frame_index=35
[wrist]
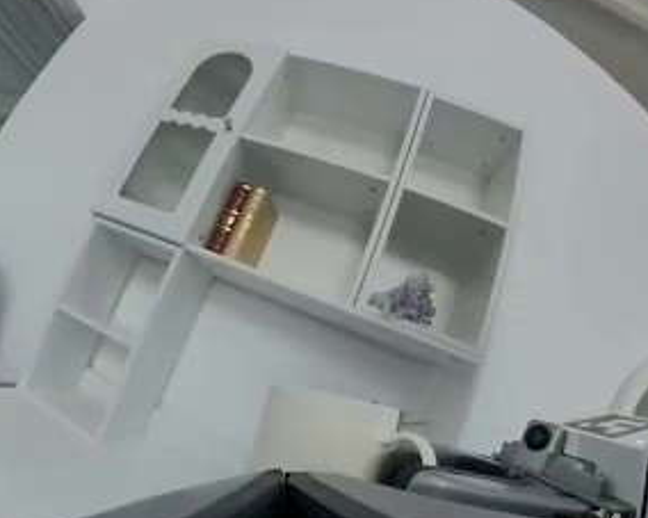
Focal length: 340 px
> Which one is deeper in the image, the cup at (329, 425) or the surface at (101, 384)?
The more distant is the surface at (101, 384).
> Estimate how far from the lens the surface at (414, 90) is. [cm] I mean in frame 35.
91.5 cm, roughly.
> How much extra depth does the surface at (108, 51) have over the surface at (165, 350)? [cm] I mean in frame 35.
55.8 cm.
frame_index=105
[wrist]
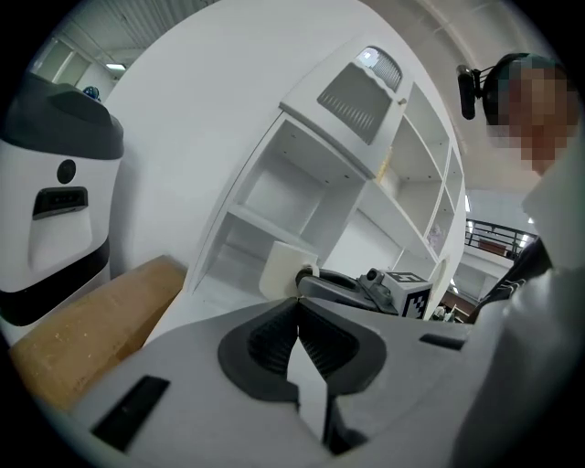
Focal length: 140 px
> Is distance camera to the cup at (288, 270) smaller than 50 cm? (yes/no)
Yes
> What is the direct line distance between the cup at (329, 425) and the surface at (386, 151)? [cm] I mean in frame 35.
Looks like 105.4 cm.
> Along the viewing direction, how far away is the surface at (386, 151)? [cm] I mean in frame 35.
Depth: 110.1 cm.
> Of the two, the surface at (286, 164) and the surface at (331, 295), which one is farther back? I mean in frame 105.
The surface at (286, 164), by depth.
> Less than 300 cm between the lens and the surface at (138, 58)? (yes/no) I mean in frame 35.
Yes
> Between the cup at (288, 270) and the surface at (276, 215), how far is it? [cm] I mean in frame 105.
~36.7 cm
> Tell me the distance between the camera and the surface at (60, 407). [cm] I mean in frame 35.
65.0 cm or so.
